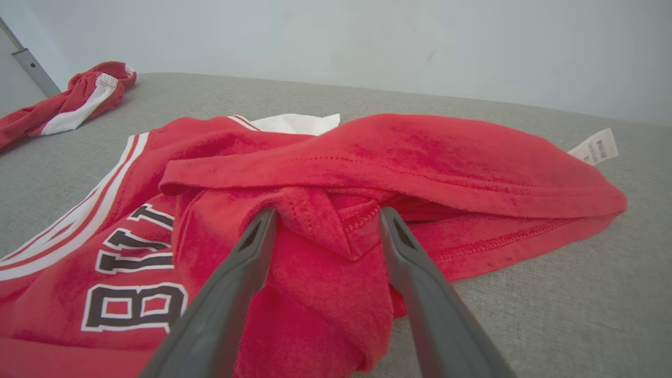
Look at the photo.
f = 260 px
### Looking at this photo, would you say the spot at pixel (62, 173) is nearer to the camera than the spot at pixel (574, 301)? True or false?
false

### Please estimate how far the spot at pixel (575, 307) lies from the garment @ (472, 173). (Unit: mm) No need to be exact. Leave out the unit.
87

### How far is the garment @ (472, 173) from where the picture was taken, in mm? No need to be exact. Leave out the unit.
139

